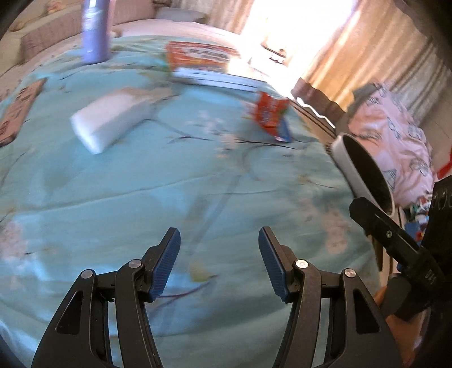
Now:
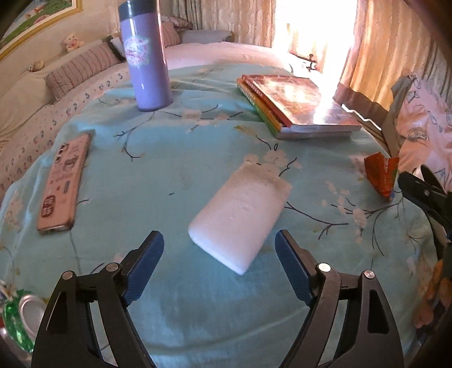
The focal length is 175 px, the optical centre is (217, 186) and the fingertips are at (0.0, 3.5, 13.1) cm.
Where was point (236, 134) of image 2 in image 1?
[138, 76]
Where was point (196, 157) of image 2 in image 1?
[103, 89]
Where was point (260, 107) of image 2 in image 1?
[168, 62]
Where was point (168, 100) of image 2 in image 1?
[106, 57]
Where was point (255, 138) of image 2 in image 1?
[152, 79]
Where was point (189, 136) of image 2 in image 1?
[105, 77]
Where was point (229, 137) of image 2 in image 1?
[131, 78]
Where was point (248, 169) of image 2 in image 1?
[125, 90]
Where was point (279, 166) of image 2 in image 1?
[159, 97]
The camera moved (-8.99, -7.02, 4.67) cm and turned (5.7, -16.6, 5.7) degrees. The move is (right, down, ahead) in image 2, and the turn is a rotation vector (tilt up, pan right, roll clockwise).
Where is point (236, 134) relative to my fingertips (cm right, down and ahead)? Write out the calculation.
Match in image 1: (138, 76)
Lens distortion: too large to triangulate
Estimated depth ≈ 20.2 cm
Right of the camera ≈ 2.2 cm
Down from the camera ≈ -6.3 cm
From the fingertips = (right, down, depth) − fingertips = (2.2, -6.3, 20.2) − (0.0, 3.5, 13.1) = (2.2, -9.8, 7.1) cm
If I closed now, would that point be between the fingertips? no
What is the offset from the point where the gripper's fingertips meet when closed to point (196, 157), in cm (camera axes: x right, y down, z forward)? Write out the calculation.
Match in image 1: (103, 89)
Lens distortion: too large to triangulate
Estimated depth ≈ 18.2 cm
Right of the camera = (x − centre x) × depth ÷ focal length = (196 − 217) × 18.2 ÷ 175 = -2.2 cm
Down from the camera = (y − centre y) × depth ÷ focal length = (157 − 186) × 18.2 ÷ 175 = -3.0 cm
From the fingertips = (right, down, depth) − fingertips = (-2.2, -3.0, 18.2) − (0.0, 3.5, 13.1) = (-2.2, -6.5, 5.1) cm
If I closed now, would that point be between the fingertips? no
